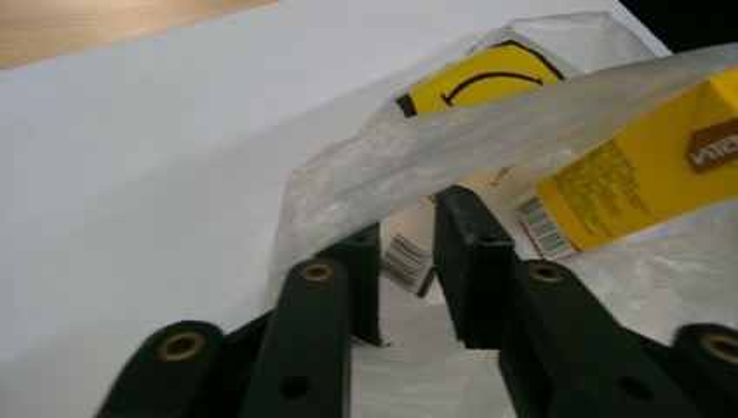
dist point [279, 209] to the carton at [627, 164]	15.2 cm
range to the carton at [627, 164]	15.4 cm
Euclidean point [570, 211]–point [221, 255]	16.4 cm
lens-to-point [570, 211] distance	18.2 cm
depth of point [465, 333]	8.2 cm
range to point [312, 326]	6.0 cm
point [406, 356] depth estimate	16.6 cm
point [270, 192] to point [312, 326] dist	13.1 cm
